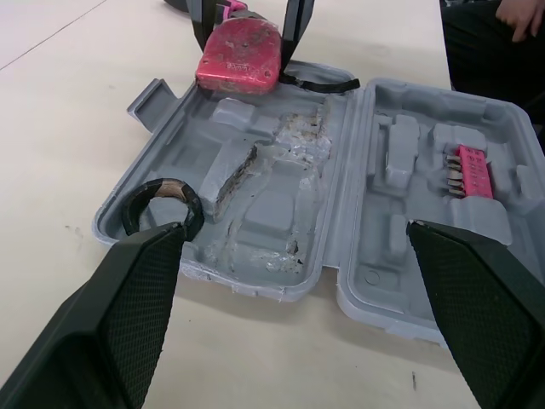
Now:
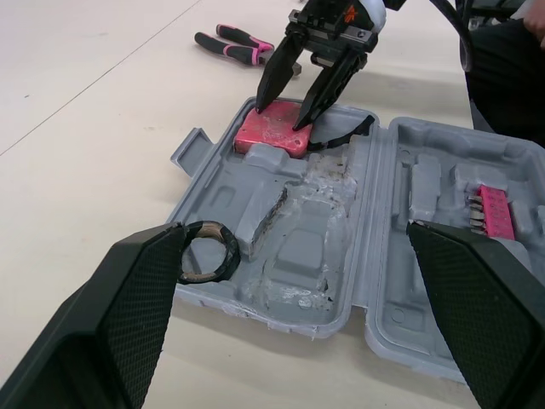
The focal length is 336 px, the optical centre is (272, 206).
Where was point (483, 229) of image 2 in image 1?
[461, 189]
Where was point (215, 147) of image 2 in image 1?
[179, 102]
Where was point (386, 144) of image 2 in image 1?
[362, 104]
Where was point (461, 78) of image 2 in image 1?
[440, 44]
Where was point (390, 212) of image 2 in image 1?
[365, 173]
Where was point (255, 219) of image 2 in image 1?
[220, 178]
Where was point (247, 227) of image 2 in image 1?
[212, 185]
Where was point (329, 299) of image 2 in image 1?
[299, 262]
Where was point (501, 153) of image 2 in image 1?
[481, 115]
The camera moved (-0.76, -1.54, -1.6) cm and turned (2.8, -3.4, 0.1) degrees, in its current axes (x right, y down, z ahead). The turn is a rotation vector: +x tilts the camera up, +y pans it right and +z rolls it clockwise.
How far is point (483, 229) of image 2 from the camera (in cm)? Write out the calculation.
Same point in image 1: (461, 189)
Lens distortion: small
With the camera's turn undone = (461, 189) rotated by (-2.8, 3.4, -0.1) degrees = (488, 205)
Parallax in y = 205 - 229 = -24 px
Pixels from centre = 205 - 206 = -1 px
Depth = (focal length * move down - pixels from centre * move ahead) / parallax = (336 * (-1.54) - (-1) * (-1.6)) / (-24) = (-517.44 - 1.6) / (-24) = -519.04 / (-24) = 21.6 cm
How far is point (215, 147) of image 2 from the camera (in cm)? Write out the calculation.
Same point in image 1: (179, 102)
Lens distortion: small
With the camera's turn undone = (179, 102) rotated by (-2.8, 3.4, -0.1) degrees = (201, 121)
Parallax in y = 121 - 147 = -26 px
Pixels from centre = 121 - 206 = -85 px
Depth = (focal length * move down - pixels from centre * move ahead) / parallax = (336 * (-1.54) - (-85) * (-1.6)) / (-26) = (-517.44 - 136) / (-26) = -653.44 / (-26) = 25.1 cm
